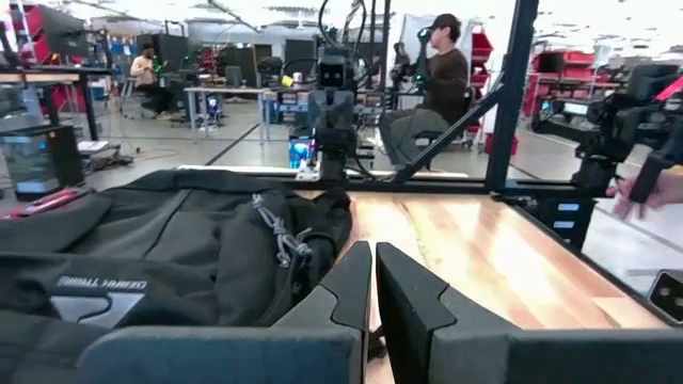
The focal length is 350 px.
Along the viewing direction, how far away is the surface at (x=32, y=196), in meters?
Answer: 2.87
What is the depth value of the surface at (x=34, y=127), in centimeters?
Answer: 292
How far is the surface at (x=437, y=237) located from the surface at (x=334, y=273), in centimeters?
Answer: 51
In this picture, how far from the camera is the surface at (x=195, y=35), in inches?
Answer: 172
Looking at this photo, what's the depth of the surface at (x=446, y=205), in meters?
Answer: 0.72
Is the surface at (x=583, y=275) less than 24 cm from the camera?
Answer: Nope.
